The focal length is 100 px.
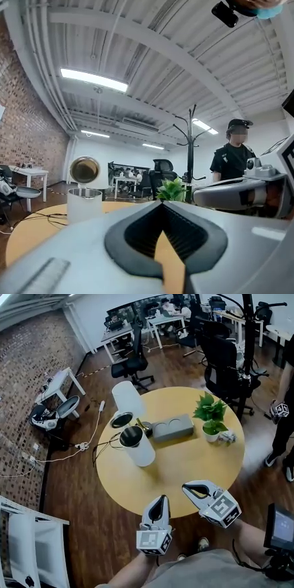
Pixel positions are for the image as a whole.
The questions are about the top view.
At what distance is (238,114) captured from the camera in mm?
2085

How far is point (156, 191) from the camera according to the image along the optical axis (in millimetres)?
1361

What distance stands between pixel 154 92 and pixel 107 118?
84.72 inches

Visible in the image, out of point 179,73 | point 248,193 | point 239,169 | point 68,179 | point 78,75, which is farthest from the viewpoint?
point 68,179

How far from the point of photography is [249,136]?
2370mm

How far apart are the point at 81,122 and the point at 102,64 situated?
3.56m

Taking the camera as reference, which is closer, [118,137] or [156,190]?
[156,190]

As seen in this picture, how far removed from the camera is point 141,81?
2.13 metres

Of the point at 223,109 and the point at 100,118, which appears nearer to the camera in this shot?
the point at 223,109

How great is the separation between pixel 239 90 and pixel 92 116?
14.927 ft

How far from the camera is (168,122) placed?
3.25m

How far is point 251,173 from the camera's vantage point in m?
0.12

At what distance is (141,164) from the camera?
5.02m

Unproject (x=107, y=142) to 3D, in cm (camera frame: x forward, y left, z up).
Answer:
(495.0, 196.8, 20.6)

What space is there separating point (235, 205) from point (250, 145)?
3.91m

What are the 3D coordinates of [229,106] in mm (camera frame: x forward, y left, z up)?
(1919, -2003, 1024)

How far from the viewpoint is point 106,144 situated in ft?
16.14

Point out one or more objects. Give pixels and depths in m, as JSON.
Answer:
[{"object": "teapot", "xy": [85, 203], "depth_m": 0.286}]
